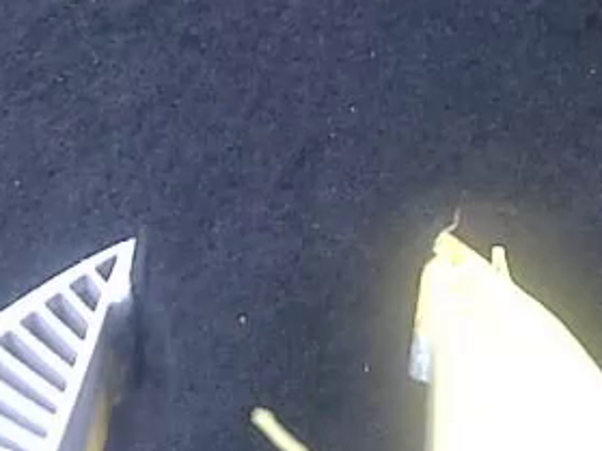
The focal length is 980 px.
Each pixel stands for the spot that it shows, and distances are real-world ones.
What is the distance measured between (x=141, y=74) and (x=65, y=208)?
31mm

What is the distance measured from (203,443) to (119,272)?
5.9 cm

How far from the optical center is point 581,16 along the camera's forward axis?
0.682ft

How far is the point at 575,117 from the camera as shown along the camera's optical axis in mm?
200

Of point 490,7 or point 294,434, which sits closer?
point 294,434

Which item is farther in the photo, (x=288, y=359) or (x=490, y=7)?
(x=490, y=7)

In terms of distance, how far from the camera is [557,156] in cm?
19.6

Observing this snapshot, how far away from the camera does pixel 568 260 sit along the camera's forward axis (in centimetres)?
18.9

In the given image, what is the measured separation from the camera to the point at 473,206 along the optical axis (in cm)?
19.0

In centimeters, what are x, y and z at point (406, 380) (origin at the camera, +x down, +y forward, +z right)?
(2.7, 17.8, 1.8)

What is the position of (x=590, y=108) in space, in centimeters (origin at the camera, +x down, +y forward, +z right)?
(-2.4, 20.1, 5.8)

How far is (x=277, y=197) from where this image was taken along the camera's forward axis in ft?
0.608

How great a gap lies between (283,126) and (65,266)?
0.161 ft

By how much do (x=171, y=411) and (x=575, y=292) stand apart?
0.252 ft

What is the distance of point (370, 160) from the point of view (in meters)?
0.190

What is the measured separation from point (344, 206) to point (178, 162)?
0.032 m

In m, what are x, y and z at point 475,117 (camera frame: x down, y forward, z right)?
(-0.022, 0.197, 0.035)

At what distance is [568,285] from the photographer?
0.616 ft

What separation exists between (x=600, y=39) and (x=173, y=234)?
0.099 metres

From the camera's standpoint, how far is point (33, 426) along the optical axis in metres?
0.093
